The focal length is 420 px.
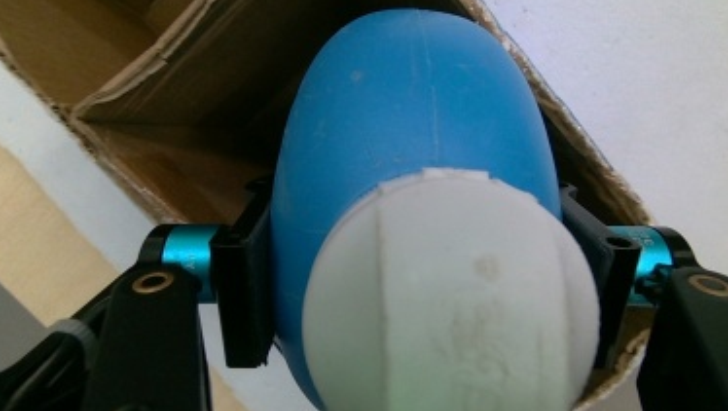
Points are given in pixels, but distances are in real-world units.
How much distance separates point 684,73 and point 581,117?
0.226ft

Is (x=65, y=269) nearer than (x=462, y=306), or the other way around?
(x=462, y=306)

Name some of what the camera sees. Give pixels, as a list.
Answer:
- white cap (413,186)

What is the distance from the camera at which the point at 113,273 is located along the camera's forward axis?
28.0 centimetres

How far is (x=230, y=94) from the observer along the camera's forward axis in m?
0.180

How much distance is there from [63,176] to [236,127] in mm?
130

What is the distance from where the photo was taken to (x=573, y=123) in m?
0.103

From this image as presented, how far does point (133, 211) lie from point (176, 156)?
0.162 metres

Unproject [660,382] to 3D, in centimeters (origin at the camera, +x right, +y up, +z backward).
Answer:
(5.0, -3.0, -7.0)

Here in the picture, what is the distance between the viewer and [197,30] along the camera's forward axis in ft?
0.352

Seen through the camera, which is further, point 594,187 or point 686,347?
point 594,187

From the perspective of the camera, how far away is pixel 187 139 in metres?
0.159

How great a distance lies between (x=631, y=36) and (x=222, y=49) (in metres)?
0.248

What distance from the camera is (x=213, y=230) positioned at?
8.4cm

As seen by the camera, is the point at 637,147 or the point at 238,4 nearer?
the point at 238,4

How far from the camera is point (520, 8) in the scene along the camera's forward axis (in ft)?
0.831

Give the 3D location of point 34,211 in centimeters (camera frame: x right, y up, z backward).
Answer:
(-21.5, -0.4, -27.6)

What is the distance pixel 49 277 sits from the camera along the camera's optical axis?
0.925ft
